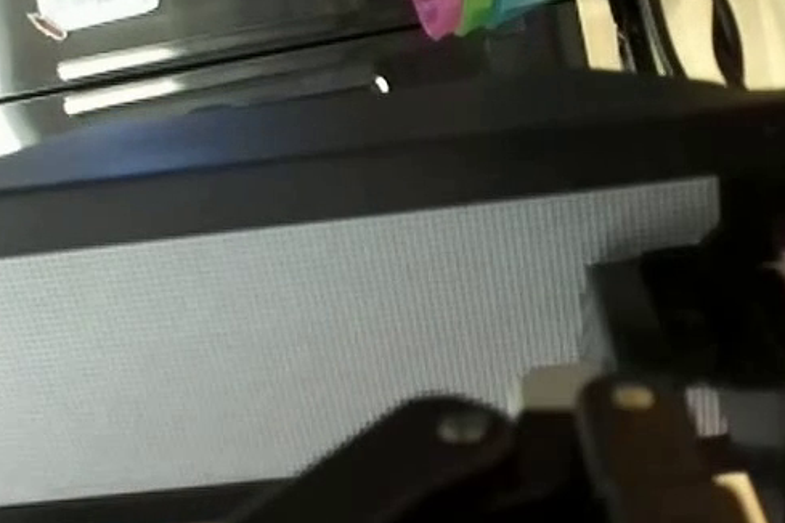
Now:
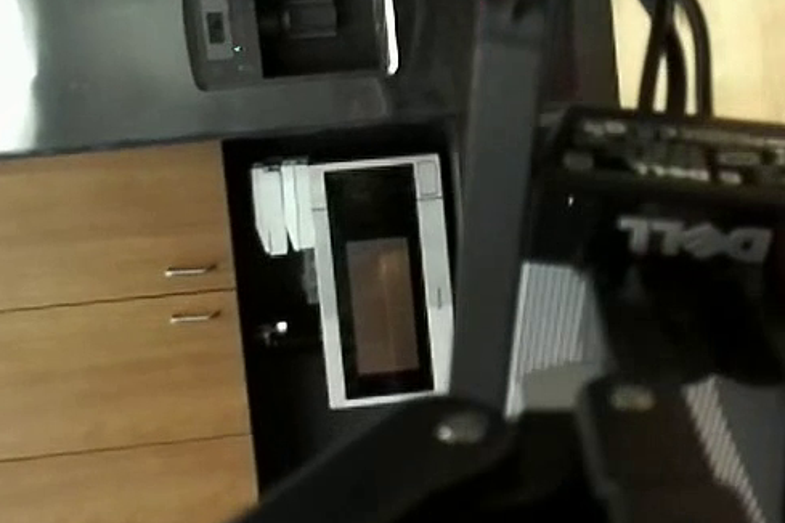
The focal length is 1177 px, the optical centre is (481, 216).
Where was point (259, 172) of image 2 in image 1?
hidden
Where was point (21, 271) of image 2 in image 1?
hidden
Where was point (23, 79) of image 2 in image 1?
hidden
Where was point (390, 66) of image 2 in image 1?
hidden
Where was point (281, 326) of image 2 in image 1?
hidden
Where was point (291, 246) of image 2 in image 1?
hidden
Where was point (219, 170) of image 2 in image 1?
hidden
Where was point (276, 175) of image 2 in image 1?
hidden
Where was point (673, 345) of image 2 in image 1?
on the gripper
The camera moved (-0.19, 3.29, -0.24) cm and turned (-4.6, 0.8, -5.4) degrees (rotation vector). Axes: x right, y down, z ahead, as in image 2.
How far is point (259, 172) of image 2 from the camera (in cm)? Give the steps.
Match in image 1: hidden, so can't triangulate
Estimated depth ≈ 246.9 cm
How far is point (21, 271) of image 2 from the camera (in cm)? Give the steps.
Match in image 1: hidden, so can't triangulate
Estimated depth ≈ 236.0 cm
